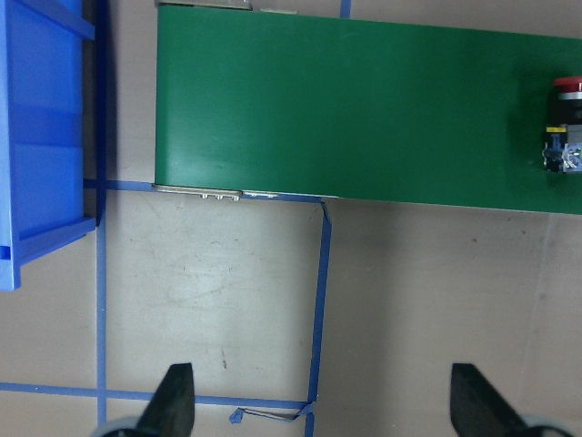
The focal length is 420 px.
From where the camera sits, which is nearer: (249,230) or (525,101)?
(525,101)

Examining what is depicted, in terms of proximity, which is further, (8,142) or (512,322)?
(512,322)

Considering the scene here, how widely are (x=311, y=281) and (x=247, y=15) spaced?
0.884 feet

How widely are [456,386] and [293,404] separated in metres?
0.384

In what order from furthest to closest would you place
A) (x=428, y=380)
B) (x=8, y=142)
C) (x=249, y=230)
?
(x=428, y=380) > (x=249, y=230) > (x=8, y=142)

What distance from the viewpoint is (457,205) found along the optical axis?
15.06 inches

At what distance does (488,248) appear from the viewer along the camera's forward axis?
46.0 centimetres

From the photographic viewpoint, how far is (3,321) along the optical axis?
1.534 ft

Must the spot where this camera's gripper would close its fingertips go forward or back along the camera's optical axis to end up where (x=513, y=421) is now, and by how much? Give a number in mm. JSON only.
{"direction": "back", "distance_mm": 50}

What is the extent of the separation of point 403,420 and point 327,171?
0.315 metres

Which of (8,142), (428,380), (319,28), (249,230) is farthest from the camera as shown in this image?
(428,380)

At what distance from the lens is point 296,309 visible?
1.539 feet

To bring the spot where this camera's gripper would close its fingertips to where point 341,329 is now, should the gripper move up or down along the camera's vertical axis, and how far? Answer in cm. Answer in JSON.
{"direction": "down", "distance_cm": 6.4}

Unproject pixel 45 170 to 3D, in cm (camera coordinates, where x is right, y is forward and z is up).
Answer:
(-21.6, 36.7, 4.3)

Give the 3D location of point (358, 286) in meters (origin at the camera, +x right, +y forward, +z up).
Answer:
(0.072, 0.465, -0.073)

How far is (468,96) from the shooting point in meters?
0.369

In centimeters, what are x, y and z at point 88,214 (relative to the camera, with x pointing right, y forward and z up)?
(-21.7, 44.8, 0.6)

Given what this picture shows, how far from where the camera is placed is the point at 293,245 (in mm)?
457

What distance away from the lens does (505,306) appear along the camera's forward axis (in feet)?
1.545

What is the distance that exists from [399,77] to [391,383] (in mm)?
333

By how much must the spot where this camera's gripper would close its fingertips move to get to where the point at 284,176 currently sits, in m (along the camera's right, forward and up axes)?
(-0.021, 0.216, 0.097)

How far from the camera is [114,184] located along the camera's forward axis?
0.444m

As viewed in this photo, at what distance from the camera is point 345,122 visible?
371mm

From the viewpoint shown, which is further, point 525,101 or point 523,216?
point 523,216

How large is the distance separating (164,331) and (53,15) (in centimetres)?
32.3

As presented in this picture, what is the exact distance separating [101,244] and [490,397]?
1.397 feet

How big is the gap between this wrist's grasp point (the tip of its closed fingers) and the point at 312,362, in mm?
335
